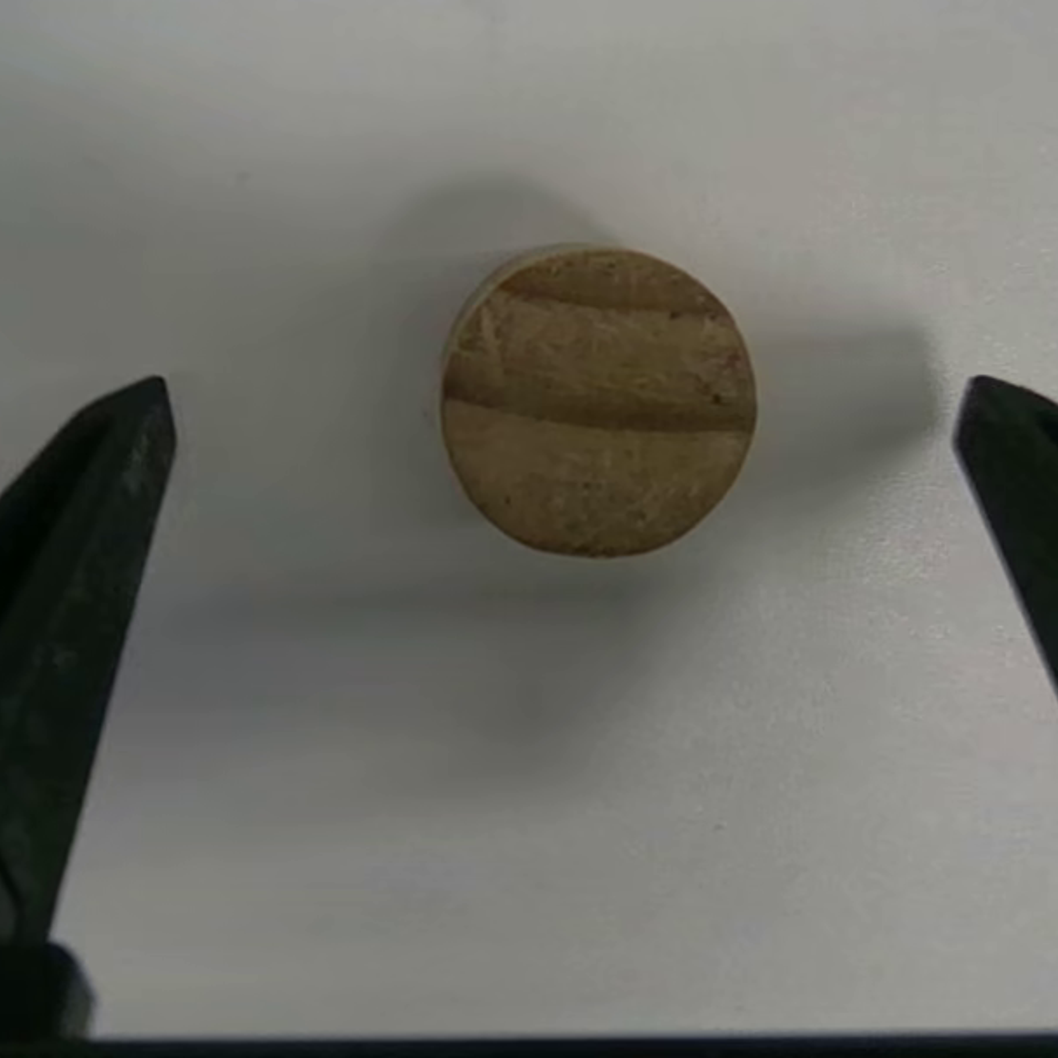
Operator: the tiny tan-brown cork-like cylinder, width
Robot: It's about 0.032 meters across.
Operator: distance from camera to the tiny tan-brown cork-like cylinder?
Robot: Somewhere near 0.116 meters.
